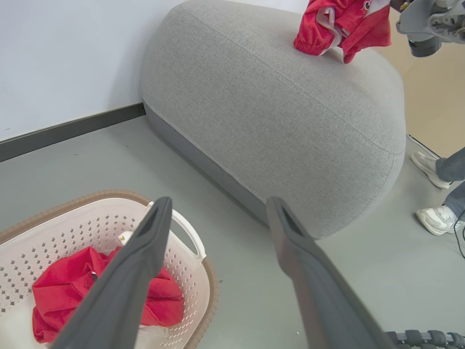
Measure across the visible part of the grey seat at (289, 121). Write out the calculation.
True size ≈ 53.5 cm
Edge pixels: (146, 51), (398, 174)
Size in the image = √((398 - 146)² + (174 - 51)²) = 280 px
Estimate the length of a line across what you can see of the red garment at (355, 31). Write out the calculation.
True size ≈ 14.1 cm
Edge pixels: (299, 31), (390, 31)
Size in the image = 390 - 299 = 91 px
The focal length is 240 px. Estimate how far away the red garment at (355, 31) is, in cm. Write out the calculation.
Distance = focal length × true size / size in the image = 240 × 14.1 / 91 = 37.2 cm
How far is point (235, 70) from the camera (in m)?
0.422
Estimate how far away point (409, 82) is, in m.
1.537
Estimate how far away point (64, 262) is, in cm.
34.2
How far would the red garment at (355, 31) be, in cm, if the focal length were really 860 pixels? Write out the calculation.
Distance = focal length × true size / size in the image = 860 × 14.1 / 91 = 133.3 cm
